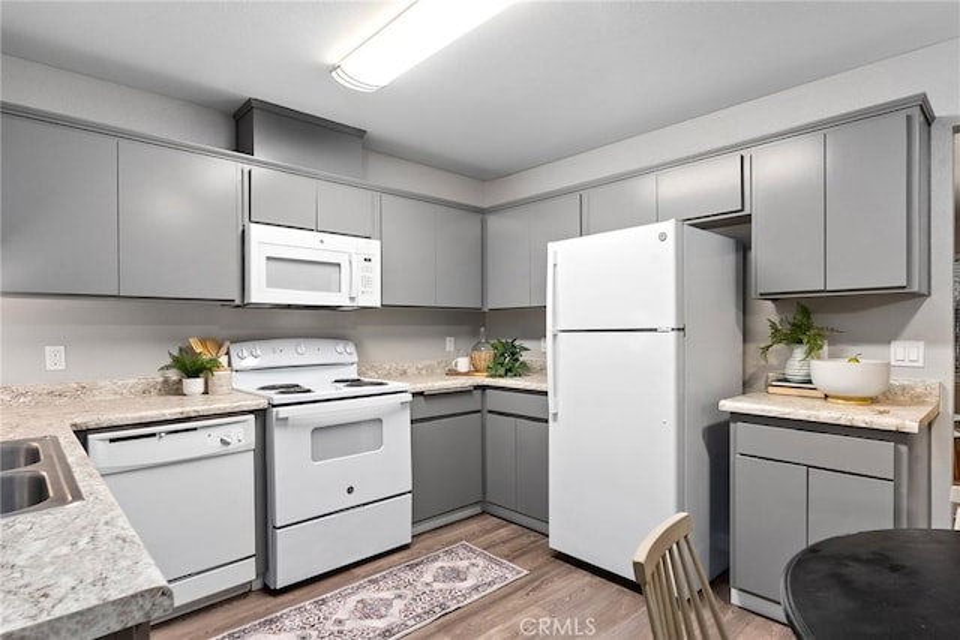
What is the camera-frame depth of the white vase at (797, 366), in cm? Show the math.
Edges: (797, 344), (797, 382)
Physical size across the view ≈ 17.8 cm
Size in the image = 382 - 344 = 38 px
Focal length ≈ 530 px
Distance = focal length × physical size / size in the image = 530 × 17.8 / 38 = 248.3 cm
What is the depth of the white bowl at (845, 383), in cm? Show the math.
Edges: (811, 380), (889, 380)
Physical size across the view ≈ 32.0 cm
Size in the image = 889 - 811 = 78 px
Distance = focal length × physical size / size in the image = 530 × 32.0 / 78 = 217.4 cm
